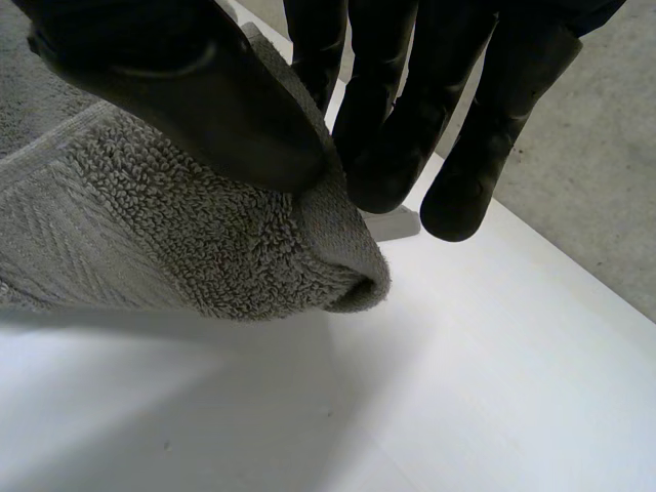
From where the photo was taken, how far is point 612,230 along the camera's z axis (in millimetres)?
557

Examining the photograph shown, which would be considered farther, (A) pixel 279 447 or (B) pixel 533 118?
(B) pixel 533 118

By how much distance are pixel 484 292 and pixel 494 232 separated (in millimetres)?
180

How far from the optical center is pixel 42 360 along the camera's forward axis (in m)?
0.125

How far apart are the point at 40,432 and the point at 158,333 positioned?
48mm

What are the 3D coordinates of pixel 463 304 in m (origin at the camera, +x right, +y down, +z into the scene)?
(0.100, 0.045, 0.289)

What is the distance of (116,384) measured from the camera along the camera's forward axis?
0.130m

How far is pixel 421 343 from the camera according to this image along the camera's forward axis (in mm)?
229

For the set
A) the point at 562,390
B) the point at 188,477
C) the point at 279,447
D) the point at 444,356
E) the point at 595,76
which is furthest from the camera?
the point at 595,76

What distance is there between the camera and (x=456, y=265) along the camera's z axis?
34.0 cm

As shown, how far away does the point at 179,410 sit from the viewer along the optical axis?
0.439 ft

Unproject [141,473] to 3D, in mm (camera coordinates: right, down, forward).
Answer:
(-52, 66, 115)

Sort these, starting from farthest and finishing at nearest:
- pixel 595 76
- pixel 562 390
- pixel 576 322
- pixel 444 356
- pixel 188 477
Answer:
pixel 595 76
pixel 576 322
pixel 562 390
pixel 444 356
pixel 188 477

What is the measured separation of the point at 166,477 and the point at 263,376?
5.1 centimetres

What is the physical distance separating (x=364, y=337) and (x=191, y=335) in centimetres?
9.0

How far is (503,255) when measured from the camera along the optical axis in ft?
1.393

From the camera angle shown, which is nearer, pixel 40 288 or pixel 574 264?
pixel 40 288

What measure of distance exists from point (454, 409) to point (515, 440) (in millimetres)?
38

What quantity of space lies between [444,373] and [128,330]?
0.520ft

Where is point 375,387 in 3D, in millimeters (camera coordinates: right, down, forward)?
(24, 67, 186)

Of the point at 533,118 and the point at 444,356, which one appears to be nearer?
the point at 444,356

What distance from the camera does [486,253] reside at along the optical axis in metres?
0.401

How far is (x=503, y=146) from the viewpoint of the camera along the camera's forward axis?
11.2 cm
